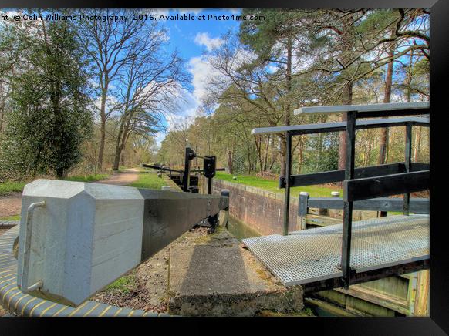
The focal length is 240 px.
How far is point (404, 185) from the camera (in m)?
1.685
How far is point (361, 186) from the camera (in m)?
1.582
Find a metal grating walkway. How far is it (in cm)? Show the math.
Location: (326, 249)
Edges: (260, 260), (428, 236)
Size in the image = √((428 − 260)² + (260 − 236)²) = 170 px
Physical size ≈ 140.9 cm
Distance from the camera = focal length × physical size ÷ size in the image = 240 × 140.9 ÷ 170 = 198.9 cm
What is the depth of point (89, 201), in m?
0.777
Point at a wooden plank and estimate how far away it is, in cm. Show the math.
Location: (342, 126)
Edges: (251, 132), (428, 120)
Size in the image = √((428 − 251)² + (132 − 120)²) = 177 px
Physical size ≈ 181.0 cm
Distance from the camera = focal length × physical size ÷ size in the image = 240 × 181.0 ÷ 177 = 245.4 cm
